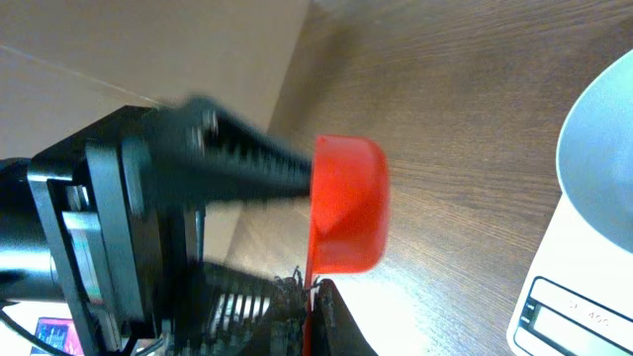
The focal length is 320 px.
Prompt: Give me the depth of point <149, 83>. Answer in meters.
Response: 0.755

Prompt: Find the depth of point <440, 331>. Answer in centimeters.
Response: 30.2

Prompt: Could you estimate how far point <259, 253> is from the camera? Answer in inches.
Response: 28.0

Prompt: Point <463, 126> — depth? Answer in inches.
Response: 13.5

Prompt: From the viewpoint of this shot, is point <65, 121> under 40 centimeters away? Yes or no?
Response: no

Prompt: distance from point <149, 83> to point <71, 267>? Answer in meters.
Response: 0.766

